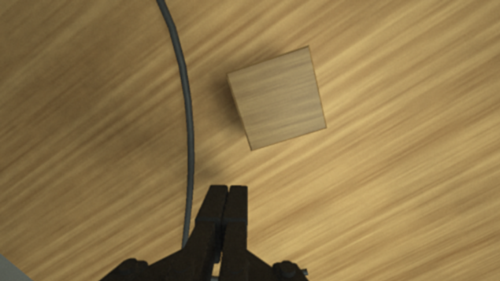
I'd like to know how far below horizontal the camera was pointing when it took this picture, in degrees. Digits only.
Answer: 76
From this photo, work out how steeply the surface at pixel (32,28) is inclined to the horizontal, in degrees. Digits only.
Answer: 0
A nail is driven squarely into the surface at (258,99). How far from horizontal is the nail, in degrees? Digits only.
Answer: 90
